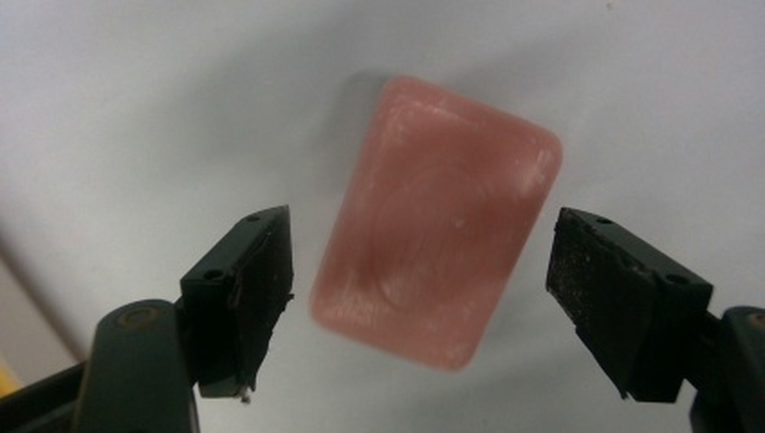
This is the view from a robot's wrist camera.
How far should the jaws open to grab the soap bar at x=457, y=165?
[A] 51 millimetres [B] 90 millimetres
[A]

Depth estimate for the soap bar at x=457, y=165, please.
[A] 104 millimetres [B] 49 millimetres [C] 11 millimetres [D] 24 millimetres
[A]

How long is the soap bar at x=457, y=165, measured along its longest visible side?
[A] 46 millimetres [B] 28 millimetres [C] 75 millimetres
[C]

